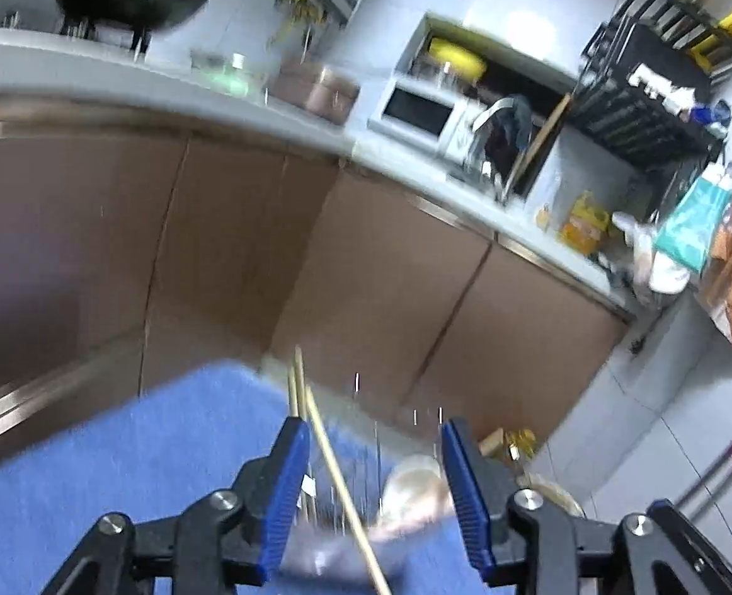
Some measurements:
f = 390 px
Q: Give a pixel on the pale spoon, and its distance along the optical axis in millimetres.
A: (414,490), 285 mm
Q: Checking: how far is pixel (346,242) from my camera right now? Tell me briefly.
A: Estimated at 1036 mm.
